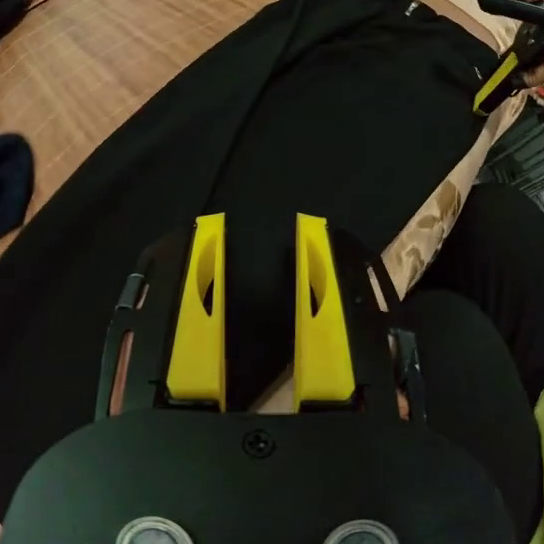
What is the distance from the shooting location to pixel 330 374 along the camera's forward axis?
0.233ft

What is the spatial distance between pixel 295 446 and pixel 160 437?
27 millimetres

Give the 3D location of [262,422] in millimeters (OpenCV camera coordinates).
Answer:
(-2, 31, 55)

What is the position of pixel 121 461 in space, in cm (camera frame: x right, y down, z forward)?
(-2.9, 3.9, 4.5)

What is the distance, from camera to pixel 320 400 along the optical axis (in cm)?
6.7

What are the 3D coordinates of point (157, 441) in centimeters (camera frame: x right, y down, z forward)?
(-2.2, 3.5, 5.0)

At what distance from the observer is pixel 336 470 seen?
48 millimetres

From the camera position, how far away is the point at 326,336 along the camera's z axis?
0.079 meters

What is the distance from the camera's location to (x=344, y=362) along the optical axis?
7.3 centimetres

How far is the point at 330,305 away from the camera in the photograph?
0.284ft

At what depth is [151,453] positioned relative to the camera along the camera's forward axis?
1.89 inches

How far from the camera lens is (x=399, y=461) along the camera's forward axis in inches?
1.93

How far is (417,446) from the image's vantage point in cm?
5.1
